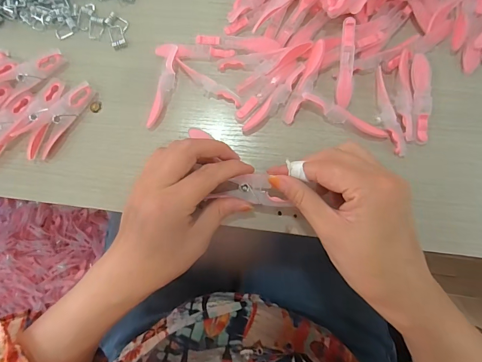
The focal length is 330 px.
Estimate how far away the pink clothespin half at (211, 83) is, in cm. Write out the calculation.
Opposite edges: (177, 65), (240, 105)
Real size ≈ 7.0 cm
Size in the image = sqrt((240 - 177)^2 + (105 - 65)^2) = 75 px
Depth = focal length * real size / size in the image = 330 * 7.0 / 75 = 30.8 cm
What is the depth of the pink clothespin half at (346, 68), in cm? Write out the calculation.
Opposite edges: (351, 17), (342, 107)
Real size ≈ 8.0 cm
Size in the image = sqrt((351 - 342)^2 + (107 - 17)^2) = 90 px
Depth = focal length * real size / size in the image = 330 * 8.0 / 90 = 29.3 cm
